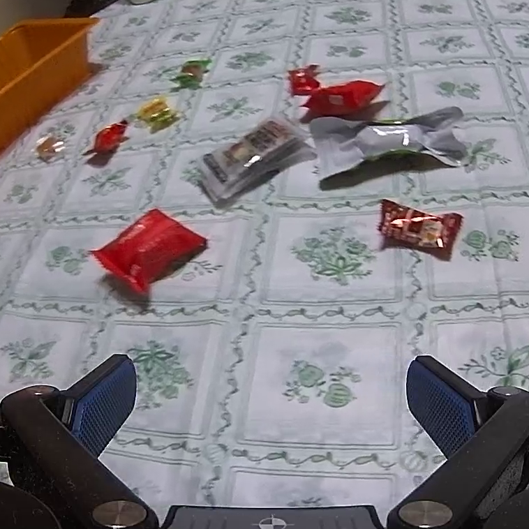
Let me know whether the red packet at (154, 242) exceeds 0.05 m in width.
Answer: No.
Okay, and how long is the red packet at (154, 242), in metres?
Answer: 0.056
